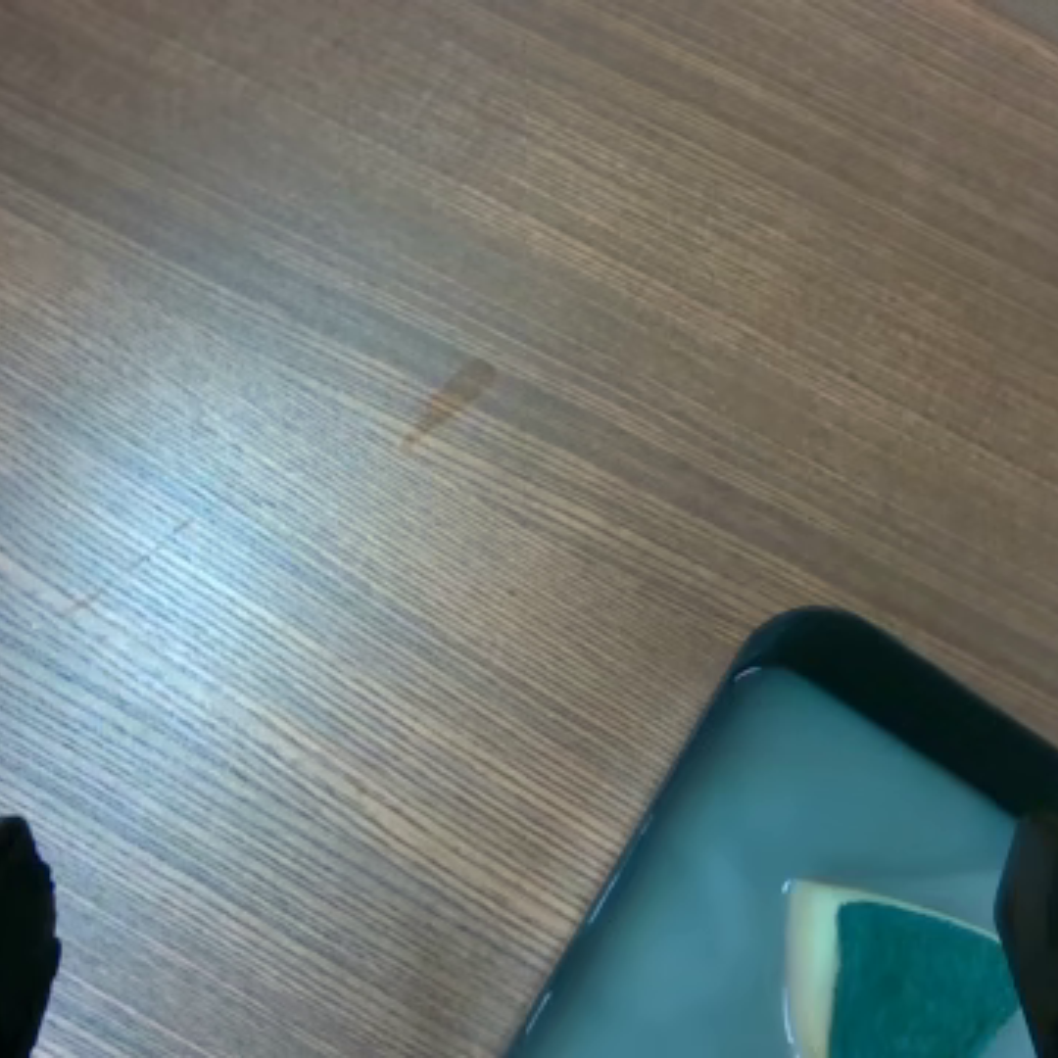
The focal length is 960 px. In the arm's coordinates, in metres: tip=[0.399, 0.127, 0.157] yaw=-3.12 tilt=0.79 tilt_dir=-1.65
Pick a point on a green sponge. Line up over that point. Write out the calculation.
Green sponge: pixel (900, 994)
Where the gripper would land: (461, 861)
Error right in the picture ~ 0.104 m
Error up in the picture ~ -0.029 m
Picture right, in the arm's axes = (cos(yaw), sin(yaw)) = (cos(-3.12), sin(-3.12)) = (-1.000, -0.022)
Picture up, in the arm's axes = (-sin(yaw), cos(yaw)) = (0.022, -1.000)
Move = error right * picture right + error up * picture up = 0.104 * (-1.000, -0.022) + (-0.029) * (0.022, -1.000) = (-0.105, 0.027) m
New position = tip + move = (0.399, 0.127) + (-0.105, 0.027) = (0.294, 0.154) m
Length of the move = sqrt((-0.105)**2 + 0.027**2) = 0.108 m
Lined up already (within 0.02 m)? 0.108 >= 0.02, so no
